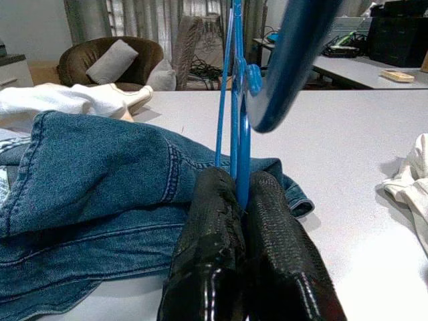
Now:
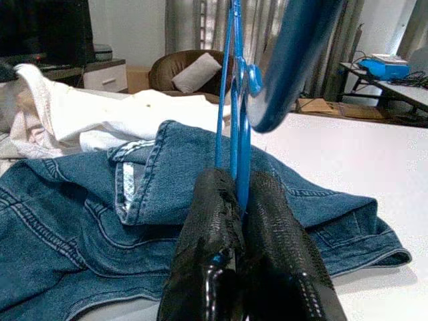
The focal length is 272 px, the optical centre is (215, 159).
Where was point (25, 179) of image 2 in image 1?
out of view
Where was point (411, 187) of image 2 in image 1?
[315, 143]
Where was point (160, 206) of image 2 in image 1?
[38, 208]
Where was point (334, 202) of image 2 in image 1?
hidden
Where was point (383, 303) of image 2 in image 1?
hidden
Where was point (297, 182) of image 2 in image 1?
[205, 155]
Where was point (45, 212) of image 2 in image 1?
out of view
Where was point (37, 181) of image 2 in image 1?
out of view
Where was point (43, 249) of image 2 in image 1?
out of view
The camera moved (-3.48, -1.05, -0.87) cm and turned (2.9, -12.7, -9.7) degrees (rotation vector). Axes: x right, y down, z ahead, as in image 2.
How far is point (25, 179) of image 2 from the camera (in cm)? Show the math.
Match in image 1: out of view, so can't triangulate
Depth ≈ 26.1 cm
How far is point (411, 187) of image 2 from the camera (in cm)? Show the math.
Match in image 1: (315, 143)
Lens distortion: small
Without the rotation = (315, 143) rotated by (-2.9, 12.7, 9.7) degrees = (391, 180)
Shift in x = 391 - 411 = -20 px
Pixels from centre = 391 - 215 = 176 px
Depth = (focal length × move right - pixels from centre × move ahead) / shift = (272 × (-3.48) - 176 × (-0.87)) / (-20) = (-946.56 - (-153.12)) / (-20) = -793.44 / (-20) = 39.7 cm
